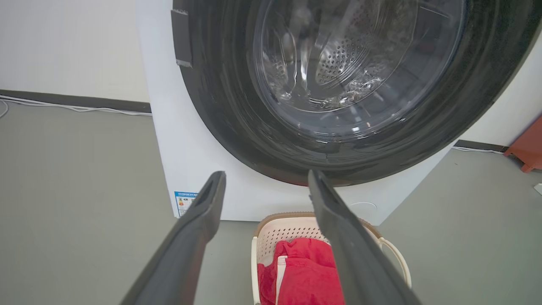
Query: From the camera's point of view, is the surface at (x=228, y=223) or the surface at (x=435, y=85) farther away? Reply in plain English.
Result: The more distant is the surface at (x=228, y=223).
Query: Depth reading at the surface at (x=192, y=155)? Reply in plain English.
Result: I'd say 39.8 centimeters.
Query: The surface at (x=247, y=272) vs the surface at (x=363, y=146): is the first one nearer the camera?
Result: No
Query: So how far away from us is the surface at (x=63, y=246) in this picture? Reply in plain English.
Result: About 47.7 centimeters.
